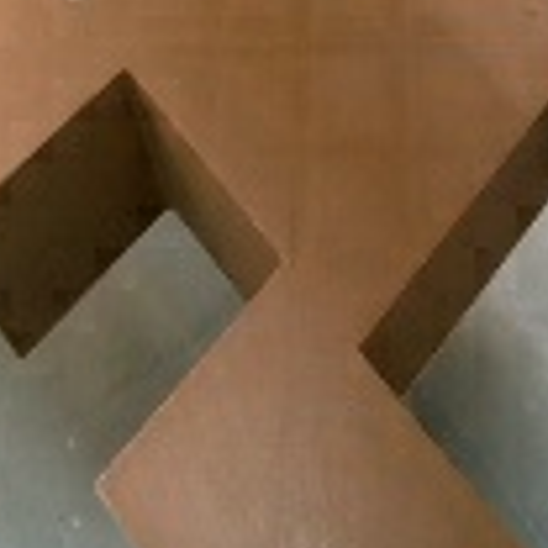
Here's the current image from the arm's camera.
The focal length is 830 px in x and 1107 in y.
**Tell me the distance between the camera and the bar located at (234, 176). Answer in a sentence.**
The camera is 12.1 centimeters from the bar located at (234, 176).

**In this picture, how far from the camera is the point at (218, 429)? Answer in a sentence.**
It's roughly 10.7 centimeters from the lens.

**Estimate depth: the point at (403, 123). Tell me briefly.**
12.1 centimeters, roughly.

**I'd like to know the distance between the point at (292, 429) and the bar located at (234, 176). Tell me briefly.**
About 3.0 centimeters.

**How far does the point at (503, 197) lie from the point of view of this shot? Answer in a sentence.**
The camera is 12.1 centimeters from the point at (503, 197).

